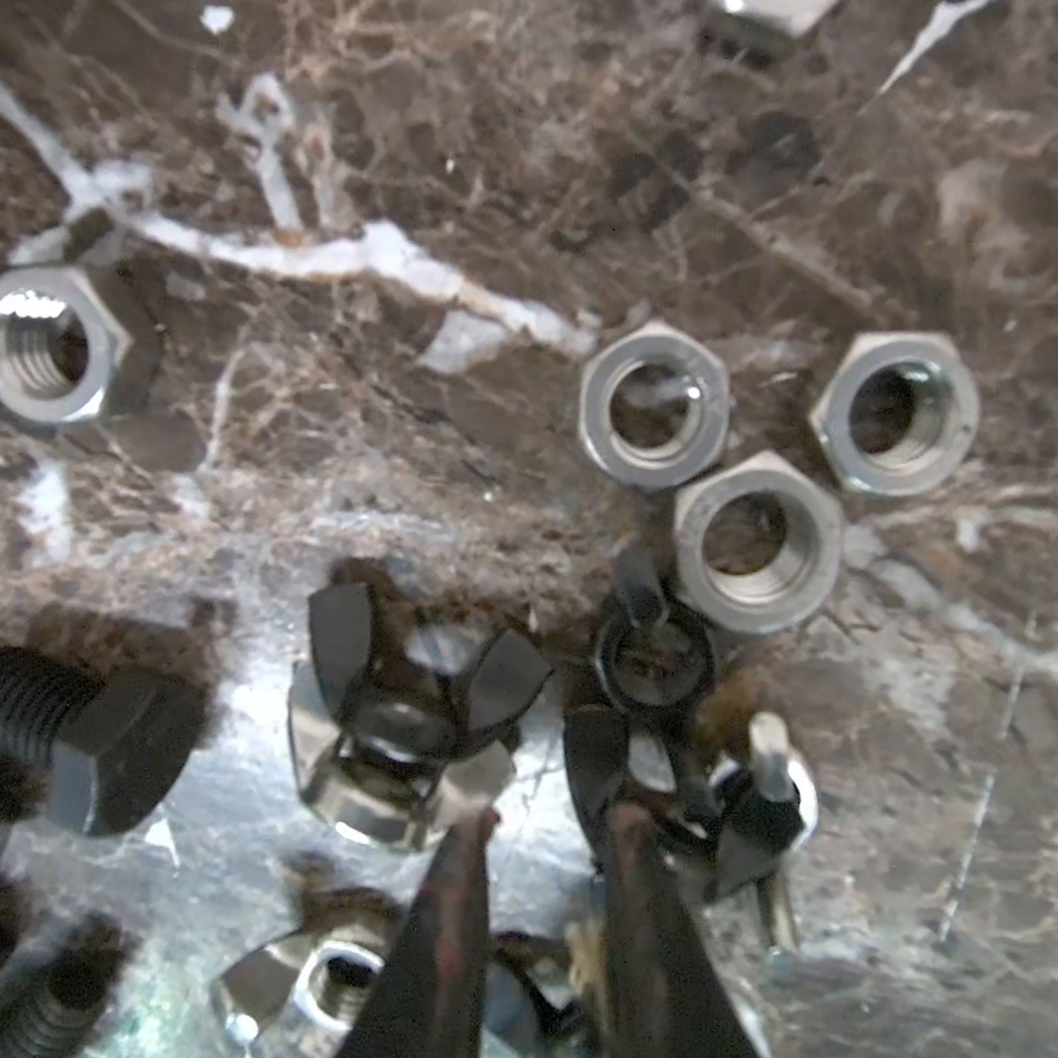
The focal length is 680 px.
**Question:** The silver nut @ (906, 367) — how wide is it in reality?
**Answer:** 23 millimeters

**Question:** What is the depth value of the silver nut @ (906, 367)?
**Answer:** 96 millimeters

